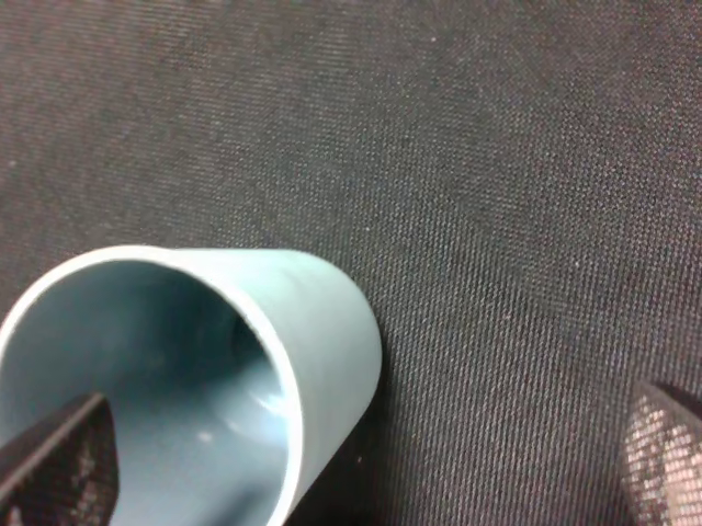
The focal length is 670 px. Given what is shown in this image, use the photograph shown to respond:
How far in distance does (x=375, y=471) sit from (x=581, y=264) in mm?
98

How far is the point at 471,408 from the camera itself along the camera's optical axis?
0.222 metres

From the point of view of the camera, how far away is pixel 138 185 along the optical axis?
25.0cm

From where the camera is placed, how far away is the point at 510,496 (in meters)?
0.220

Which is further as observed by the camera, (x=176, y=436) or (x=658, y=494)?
(x=176, y=436)

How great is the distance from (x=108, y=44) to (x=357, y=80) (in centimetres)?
9.8

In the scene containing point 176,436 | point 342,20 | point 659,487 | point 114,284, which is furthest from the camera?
point 342,20

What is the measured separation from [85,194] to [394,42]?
0.129m

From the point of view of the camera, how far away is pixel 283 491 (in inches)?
5.12

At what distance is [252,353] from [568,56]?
144 mm

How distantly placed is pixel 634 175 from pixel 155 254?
0.484ft

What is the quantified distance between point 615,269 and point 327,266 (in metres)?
0.090

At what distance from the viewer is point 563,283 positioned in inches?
8.37

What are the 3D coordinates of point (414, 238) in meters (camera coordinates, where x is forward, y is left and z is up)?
(0.224, -0.020, 0.009)

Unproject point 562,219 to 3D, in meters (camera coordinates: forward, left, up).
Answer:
(0.212, -0.066, 0.014)

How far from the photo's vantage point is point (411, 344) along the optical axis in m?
0.226

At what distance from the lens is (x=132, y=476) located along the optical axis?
0.176 meters

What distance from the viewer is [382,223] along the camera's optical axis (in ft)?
0.745

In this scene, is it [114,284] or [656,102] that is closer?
[114,284]

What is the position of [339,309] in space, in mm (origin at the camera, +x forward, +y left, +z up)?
(187, 4, -13)

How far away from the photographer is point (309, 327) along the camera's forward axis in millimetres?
157

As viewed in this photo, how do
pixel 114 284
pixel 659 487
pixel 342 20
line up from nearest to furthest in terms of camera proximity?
pixel 659 487 < pixel 114 284 < pixel 342 20

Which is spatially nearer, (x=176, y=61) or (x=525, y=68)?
(x=525, y=68)
